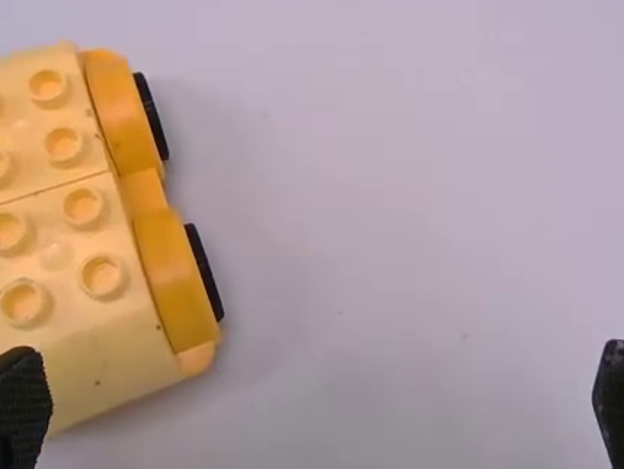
Operator here: in the gripper camera, should I jog up or down to aim at the studded yellow block @ <34, 160>? Answer in a sentence.
Go up to aim at the studded yellow block @ <34, 160>.
How far forward along the approach axis does the studded yellow block @ <34, 160> sit relative to the gripper's fingertips? Tell me briefly.
1.8 in along the approach axis.
How far do I need to slide sideways to line up with the studded yellow block @ <34, 160>? Tell me briefly.
Roughly 2.6 in to the left.
